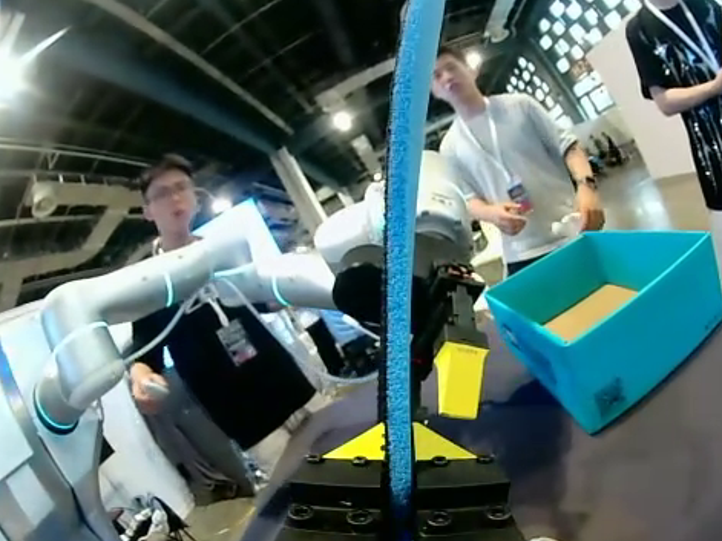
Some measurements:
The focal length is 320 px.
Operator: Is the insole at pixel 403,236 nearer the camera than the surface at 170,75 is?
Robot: Yes.
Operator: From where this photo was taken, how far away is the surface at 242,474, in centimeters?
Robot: 217.7
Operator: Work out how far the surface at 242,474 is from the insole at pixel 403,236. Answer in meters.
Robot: 2.878
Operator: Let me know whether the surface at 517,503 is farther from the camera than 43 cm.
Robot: No.
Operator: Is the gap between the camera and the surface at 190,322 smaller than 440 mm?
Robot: No.
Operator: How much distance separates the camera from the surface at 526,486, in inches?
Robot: 10.9
